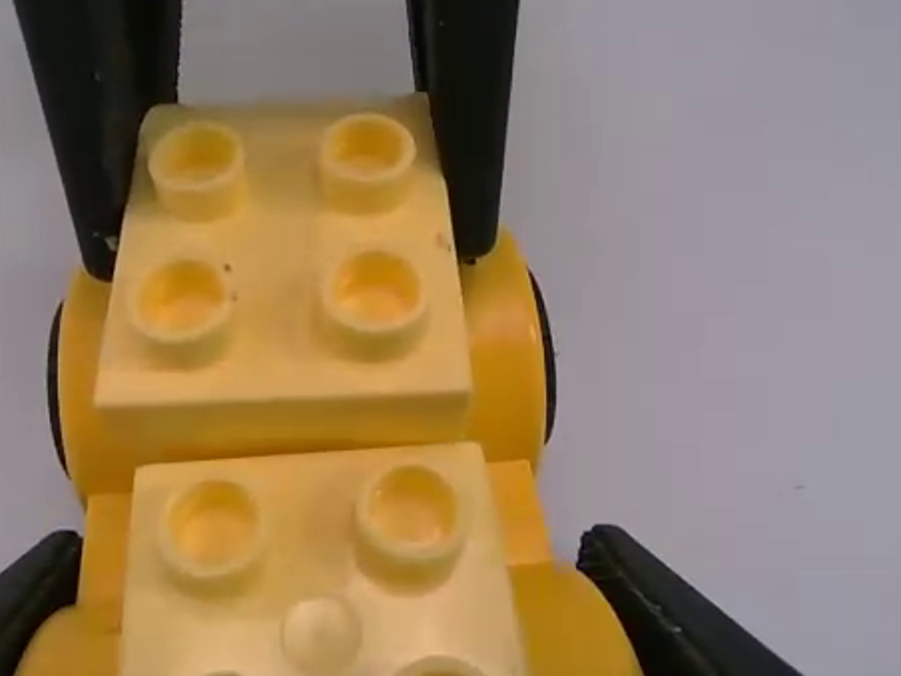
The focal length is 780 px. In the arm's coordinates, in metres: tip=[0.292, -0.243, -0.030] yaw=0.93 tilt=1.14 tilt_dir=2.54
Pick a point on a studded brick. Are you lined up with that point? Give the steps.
Studded brick: pixel (321, 653)
Going straight down, the gripper lands at: (342, 573)
Error right in the image ≈ 0.000 m
Error up in the image ≈ -0.017 m
Image right, in the arm's axes = (cos(yaw), sin(yaw)) = (cos(0.93), sin(0.93)) = (0.598, 0.802)
Image up, in the arm's axes = (-sin(yaw), cos(yaw)) = (-0.802, 0.598)
Move = error right · image right + error up · image up = 0.000 · (0.598, 0.802) + (-0.017) · (-0.802, 0.598) = (0.014, -0.010) m
New position = tip + move = (0.292, -0.243) + (0.014, -0.010) = (0.306, -0.253) m
Length of the move = √(0.014² + (-0.010)²) = 0.017 m
Lined up (within 0.02 m)? 0.017 < 0.02, so yes
